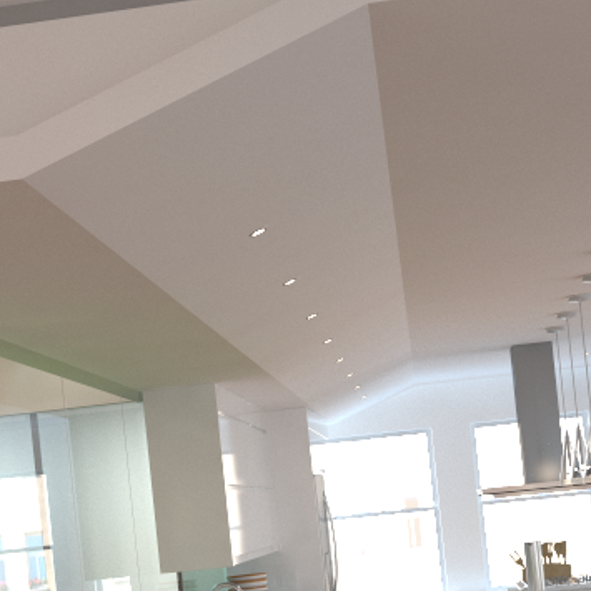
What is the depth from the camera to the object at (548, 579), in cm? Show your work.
Edge pixels: (522, 577), (571, 572)
Physical span parallel to the image plane ≈ 35.7 cm
Span in pixels = √((571 − 522)² + (577 − 572)²) = 49 px
Focal length ≈ 1480 px
Depth = focal length × physical span / span in pixels = 1480 × 35.7 / 49 = 1078.3 cm
